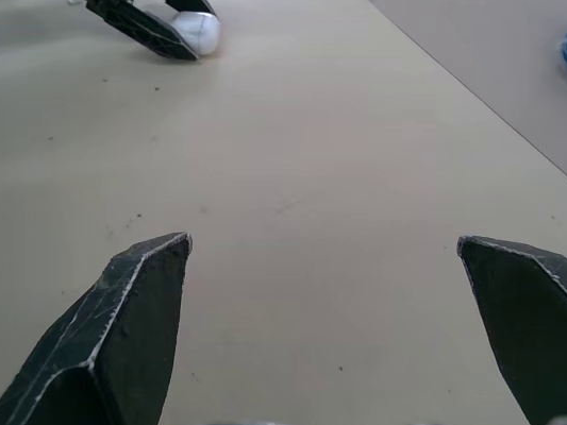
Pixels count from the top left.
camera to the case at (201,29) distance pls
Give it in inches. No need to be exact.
14 in
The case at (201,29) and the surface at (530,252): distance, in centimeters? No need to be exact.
35 cm
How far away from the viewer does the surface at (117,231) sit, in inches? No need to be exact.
9 in
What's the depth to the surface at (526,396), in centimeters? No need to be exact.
8 cm
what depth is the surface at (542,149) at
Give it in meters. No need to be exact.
0.32 m
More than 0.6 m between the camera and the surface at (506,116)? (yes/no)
no
